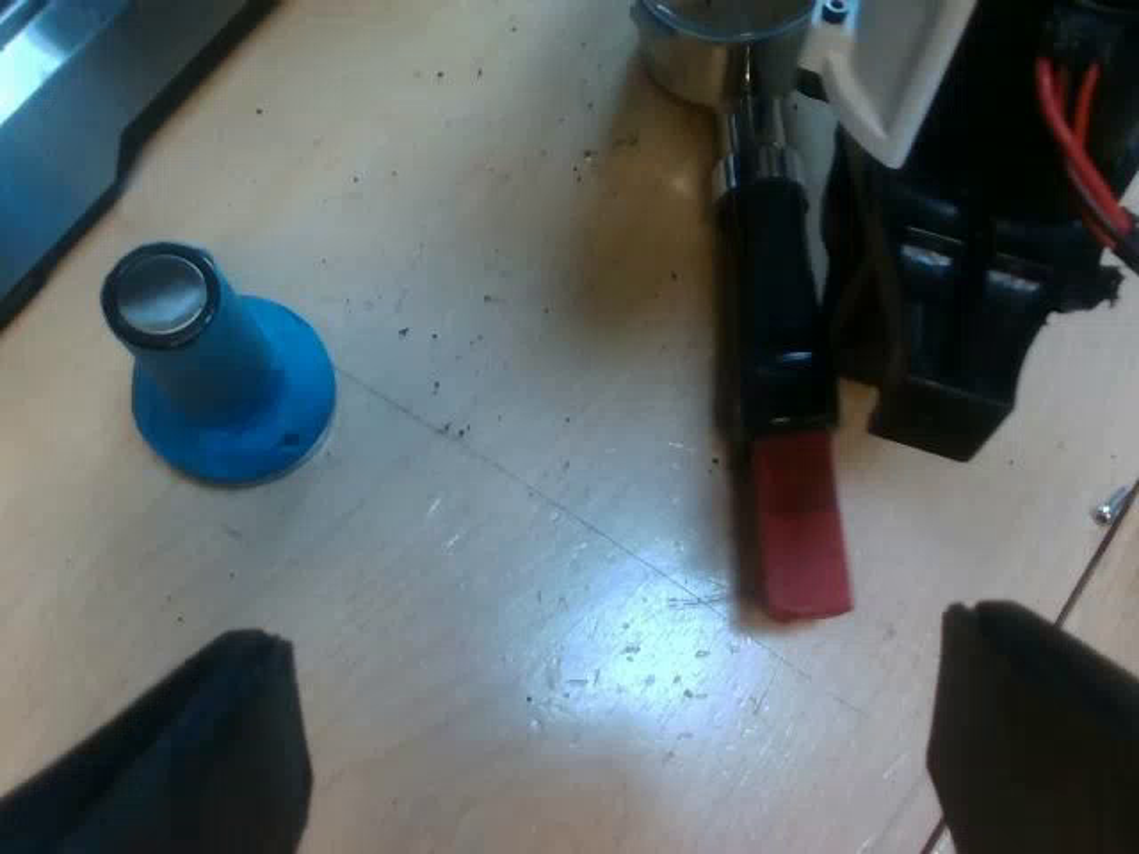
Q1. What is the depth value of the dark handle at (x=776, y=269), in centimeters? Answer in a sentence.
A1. The dark handle at (x=776, y=269) has a depth from the camera of 28.4 cm.

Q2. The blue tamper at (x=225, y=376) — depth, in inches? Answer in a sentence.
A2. From where the picture was taken, the blue tamper at (x=225, y=376) is about 9.6 in away.

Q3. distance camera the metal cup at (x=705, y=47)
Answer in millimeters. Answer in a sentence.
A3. From where the picture was taken, the metal cup at (x=705, y=47) is about 294 mm away.

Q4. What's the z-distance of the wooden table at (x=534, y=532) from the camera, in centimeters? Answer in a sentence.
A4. The z-distance from the camera to the wooden table at (x=534, y=532) is 28.8 cm.

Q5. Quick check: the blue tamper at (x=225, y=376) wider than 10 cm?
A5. no

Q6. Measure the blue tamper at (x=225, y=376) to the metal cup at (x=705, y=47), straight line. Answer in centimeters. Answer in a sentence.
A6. The straight-line distance between the blue tamper at (x=225, y=376) and the metal cup at (x=705, y=47) is 15.5 cm.

